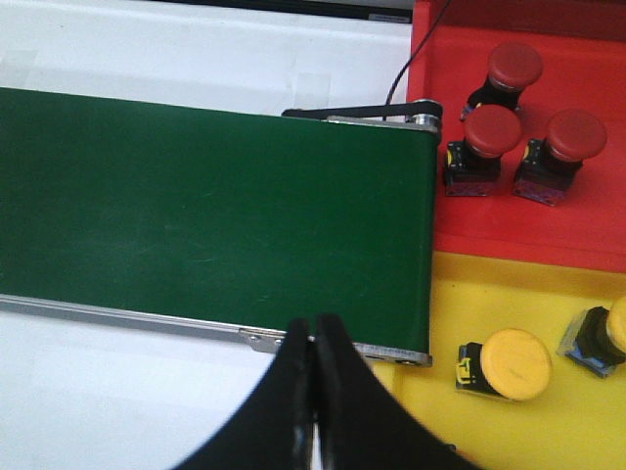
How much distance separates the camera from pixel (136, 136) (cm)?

33.5 centimeters

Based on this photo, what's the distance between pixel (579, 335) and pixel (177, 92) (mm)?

372 millimeters

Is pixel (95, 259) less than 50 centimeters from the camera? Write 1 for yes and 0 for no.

1

